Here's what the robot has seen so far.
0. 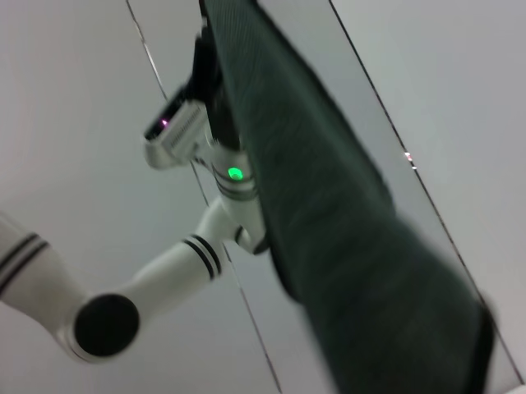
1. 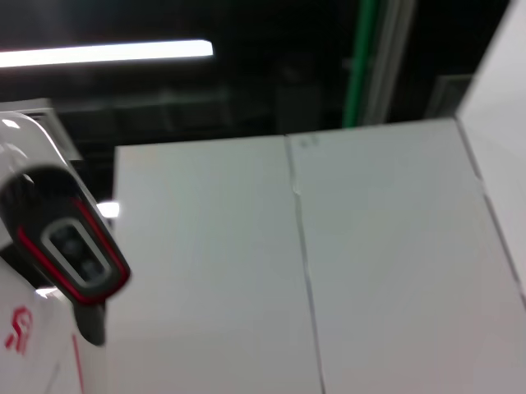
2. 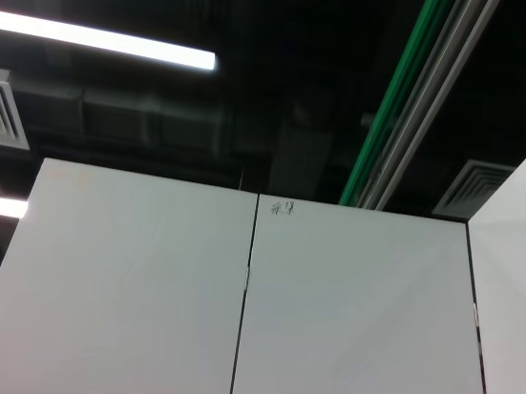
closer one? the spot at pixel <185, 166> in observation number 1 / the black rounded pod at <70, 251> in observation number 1 The closer one is the black rounded pod at <70, 251> in observation number 1.
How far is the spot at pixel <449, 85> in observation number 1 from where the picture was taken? Looks like 252.5 cm.
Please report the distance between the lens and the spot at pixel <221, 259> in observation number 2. The depth is 95.1 cm.
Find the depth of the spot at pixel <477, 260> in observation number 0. 86.3 cm, roughly.
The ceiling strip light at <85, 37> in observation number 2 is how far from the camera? 246.7 cm, roughly.
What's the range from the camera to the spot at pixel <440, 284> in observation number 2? About 96.3 cm from the camera.
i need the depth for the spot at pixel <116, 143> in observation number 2 I'd say 290.5 cm.
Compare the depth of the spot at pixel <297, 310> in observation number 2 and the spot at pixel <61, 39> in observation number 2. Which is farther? The farther one is the spot at pixel <61, 39> in observation number 2.
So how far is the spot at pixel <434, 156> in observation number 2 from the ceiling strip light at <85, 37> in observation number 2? I'd say 154.9 cm.
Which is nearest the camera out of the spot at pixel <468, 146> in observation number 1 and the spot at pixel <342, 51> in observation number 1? The spot at pixel <468, 146> in observation number 1 is closest.
